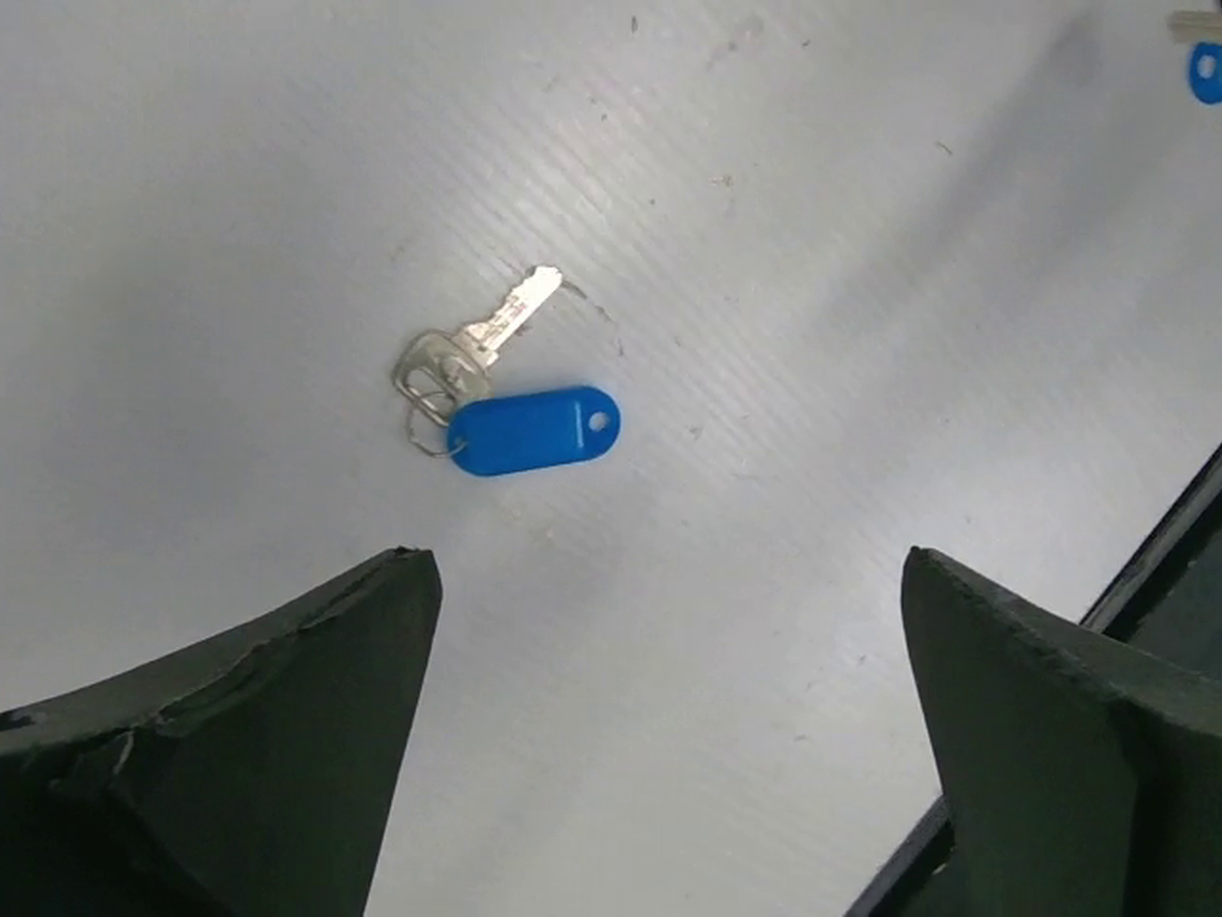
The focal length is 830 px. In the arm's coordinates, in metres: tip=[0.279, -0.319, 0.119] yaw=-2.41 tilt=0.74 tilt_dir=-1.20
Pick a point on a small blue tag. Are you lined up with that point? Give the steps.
Small blue tag: pixel (552, 428)
Spot straight below the gripper: (573, 472)
Offset right in the image ≈ -0.006 m
Offset up in the image ≈ 0.014 m
Image right, in the arm's axes = (cos(yaw), sin(yaw)) = (cos(-2.41), sin(-2.41)) = (-0.744, -0.668)
Image up, in the arm's axes = (-sin(yaw), cos(yaw)) = (0.668, -0.744)
Move = offset right × image right + offset up × image up = -0.006 × (-0.744, -0.668) + 0.014 × (0.668, -0.744) = (0.014, -0.006) m
Goal = tip + move = (0.279, -0.319) + (0.014, -0.006) = (0.293, -0.325) m
Length of the move = √(0.014² + (-0.006)²) = 0.015 m
Lined up (within 0.02 m)? 0.015 < 0.02, so yes
